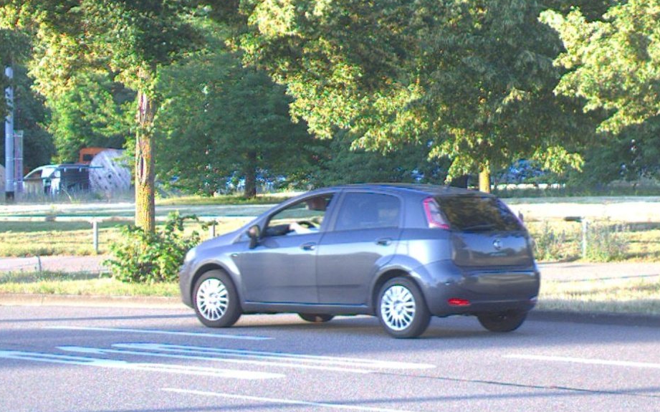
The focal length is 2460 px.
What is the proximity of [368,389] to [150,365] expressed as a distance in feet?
9.30

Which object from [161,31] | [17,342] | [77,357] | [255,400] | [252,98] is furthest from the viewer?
[252,98]

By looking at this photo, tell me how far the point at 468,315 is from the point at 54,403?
714cm

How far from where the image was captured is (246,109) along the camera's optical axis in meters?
78.0

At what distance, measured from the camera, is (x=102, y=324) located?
2527 cm

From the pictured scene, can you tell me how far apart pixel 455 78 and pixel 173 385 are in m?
24.0

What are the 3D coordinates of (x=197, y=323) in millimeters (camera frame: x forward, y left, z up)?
(25349, 1370, -1205)

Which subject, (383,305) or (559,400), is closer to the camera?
(559,400)

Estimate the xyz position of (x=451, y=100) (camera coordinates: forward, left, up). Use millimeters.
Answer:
(38607, -1921, 1643)

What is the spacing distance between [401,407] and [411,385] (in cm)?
195

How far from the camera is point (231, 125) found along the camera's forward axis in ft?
256

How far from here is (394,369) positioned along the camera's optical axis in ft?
64.4

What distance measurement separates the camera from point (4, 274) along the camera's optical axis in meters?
36.2

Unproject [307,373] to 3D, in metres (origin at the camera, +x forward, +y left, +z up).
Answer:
(19.20, 0.18, -1.30)

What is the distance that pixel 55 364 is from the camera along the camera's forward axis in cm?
2011

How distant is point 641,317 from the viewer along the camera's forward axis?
25.8m

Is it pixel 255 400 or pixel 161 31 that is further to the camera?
pixel 161 31

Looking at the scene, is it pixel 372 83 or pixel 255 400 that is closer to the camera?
pixel 255 400

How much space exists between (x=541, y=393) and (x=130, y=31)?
16900 mm

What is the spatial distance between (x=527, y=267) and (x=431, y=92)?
1143 centimetres

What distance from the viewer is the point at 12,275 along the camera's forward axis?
120 feet

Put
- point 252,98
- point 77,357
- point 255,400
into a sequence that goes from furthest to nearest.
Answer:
point 252,98, point 77,357, point 255,400

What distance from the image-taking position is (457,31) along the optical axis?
109 feet
